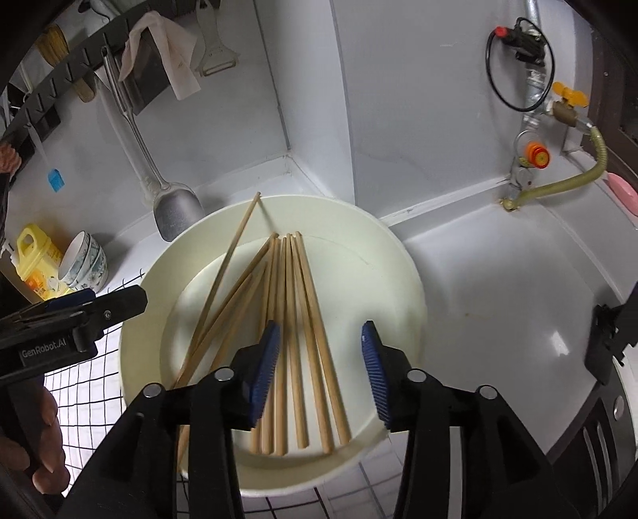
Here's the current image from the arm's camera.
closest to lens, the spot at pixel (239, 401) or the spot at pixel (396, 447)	the spot at pixel (239, 401)
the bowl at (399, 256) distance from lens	20.2 centimeters
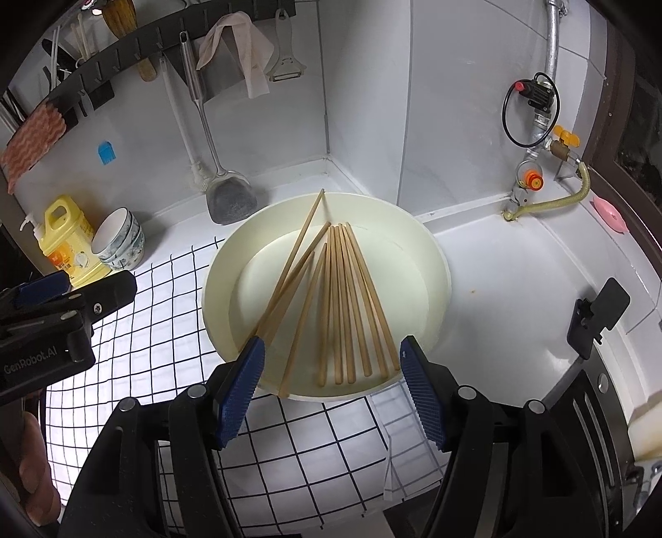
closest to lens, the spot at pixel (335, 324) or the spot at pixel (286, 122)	the spot at pixel (335, 324)
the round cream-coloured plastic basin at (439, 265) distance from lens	28.9 centimeters
